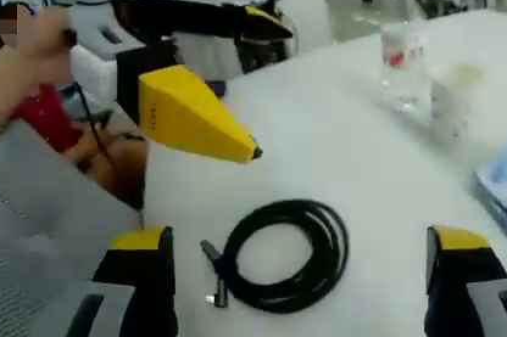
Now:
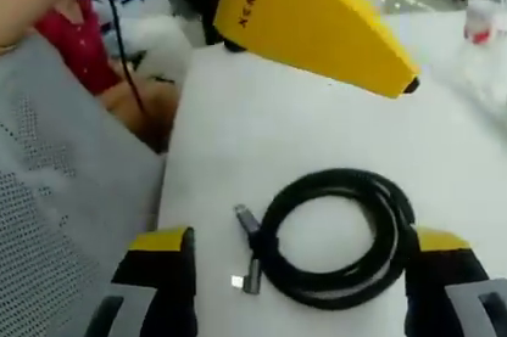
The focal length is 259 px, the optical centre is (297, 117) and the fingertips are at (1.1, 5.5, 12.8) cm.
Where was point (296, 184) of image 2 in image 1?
[248, 218]
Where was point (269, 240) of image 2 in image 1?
[231, 265]
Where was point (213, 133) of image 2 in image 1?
[179, 186]
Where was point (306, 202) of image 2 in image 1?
[256, 232]
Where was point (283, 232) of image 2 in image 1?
[240, 258]
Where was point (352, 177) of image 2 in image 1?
[290, 205]
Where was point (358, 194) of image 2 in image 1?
[296, 219]
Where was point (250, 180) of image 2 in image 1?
[212, 220]
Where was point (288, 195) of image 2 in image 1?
[241, 227]
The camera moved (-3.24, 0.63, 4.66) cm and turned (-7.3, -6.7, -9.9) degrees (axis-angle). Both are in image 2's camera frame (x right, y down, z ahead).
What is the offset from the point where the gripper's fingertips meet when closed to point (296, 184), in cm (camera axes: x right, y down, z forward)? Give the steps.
Match in image 1: (248, 218)
Lens distortion: too large to triangulate
Estimated depth: about 18.8 cm
Right of the camera = (x - centre x) * depth / focal length = (296 - 297) * 18.8 / 259 = -0.1 cm
Down from the camera = (y - centre y) * depth / focal length = (184 - 117) * 18.8 / 259 = 4.9 cm
Offset = (right, down, depth) - fingertips = (-0.1, 4.9, 18.8) - (1.1, 5.5, 12.8) = (-1.2, -0.6, 6.0) cm
Between the fingers? no
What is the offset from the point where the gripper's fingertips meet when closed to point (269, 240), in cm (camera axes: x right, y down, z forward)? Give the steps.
Match in image 1: (231, 265)
Lens distortion: too large to triangulate
Estimated depth: about 14.9 cm
Right of the camera: about -1.7 cm
Down from the camera: about 7.7 cm
Offset = (right, down, depth) - fingertips = (-1.7, 7.7, 14.9) - (1.1, 5.5, 12.8) = (-2.8, 2.2, 2.1) cm
Between the fingers? no
